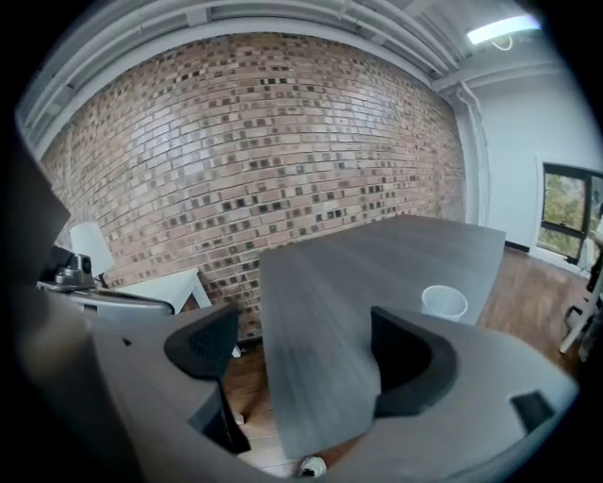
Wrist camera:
Query: Any idea how far pixel (336, 254) is from pixel (298, 246)?
a) 18.2 centimetres b) 25.6 centimetres c) 35.9 centimetres d) 50.5 centimetres
Result: b
Query: Is the separation between pixel (334, 190) and the camera under 52 centimetres?
a) No b) Yes
Result: a
Query: Which is the more faraway one, pixel (430, 193) or pixel (336, 254)?
a) pixel (336, 254) b) pixel (430, 193)
Result: b
Query: Check whether the distance from the camera to pixel (376, 229) exceeds 100 centimetres.
a) No b) Yes
Result: a
Query: depth of pixel (187, 219)
a) 64.7 centimetres b) 32.3 centimetres
Result: a
